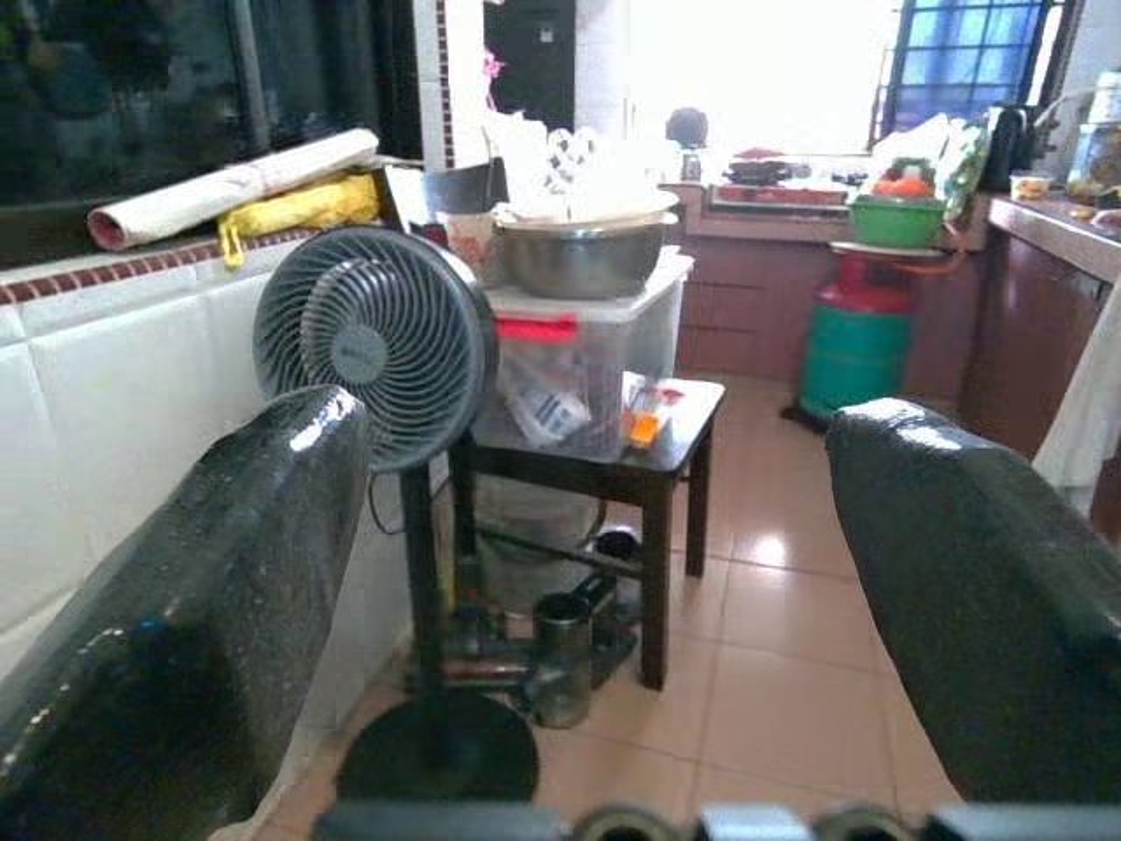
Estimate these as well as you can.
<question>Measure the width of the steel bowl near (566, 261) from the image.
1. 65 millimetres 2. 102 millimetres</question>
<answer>2</answer>
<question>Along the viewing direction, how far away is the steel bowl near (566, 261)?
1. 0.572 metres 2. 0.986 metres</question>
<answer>2</answer>
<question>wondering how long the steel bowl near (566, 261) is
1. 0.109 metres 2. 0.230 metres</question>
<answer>2</answer>
